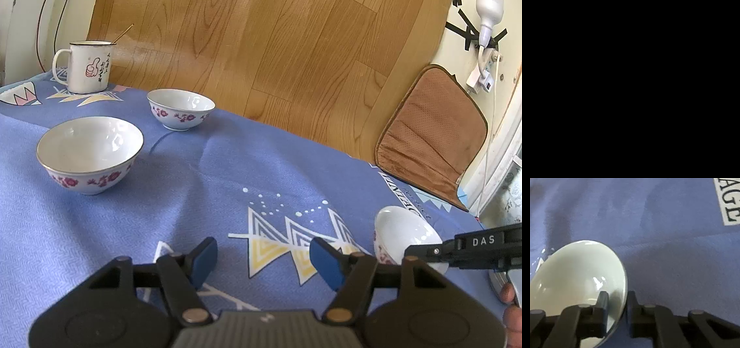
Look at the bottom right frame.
**What's the depth to the blue tablecloth at (680, 233)? Reply in plain English.**
Seen from the camera, the blue tablecloth at (680, 233) lies at a depth of 198 mm.

**Which has the larger depth value, the spot at pixel (569, 333) or the tilted floral bowl at (575, 279)? Reply in plain English.**
Given the spot at pixel (569, 333) and the tilted floral bowl at (575, 279), the farther one from the lens is the tilted floral bowl at (575, 279).

**At what distance from the camera does the spot at pixel (732, 228) appear? Reply in plain English.**
From where the picture was taken, the spot at pixel (732, 228) is about 182 mm away.

**Where along the depth axis is the spot at pixel (699, 249), counting from the camera? Reply in plain English.**
The spot at pixel (699, 249) is at a depth of 181 mm.

**Of the spot at pixel (550, 229) and the spot at pixel (538, 333), which lies nearer to the camera? Reply in plain English.**
Of the spot at pixel (550, 229) and the spot at pixel (538, 333), the camera is closer to the spot at pixel (538, 333).

**From the camera, how far is the spot at pixel (572, 325)? Reply in plain English.**
The camera is separated from the spot at pixel (572, 325) by 78 mm.

**Report the depth value at the spot at pixel (633, 211). Reply in plain English.**
From where the picture was taken, the spot at pixel (633, 211) is about 237 mm away.

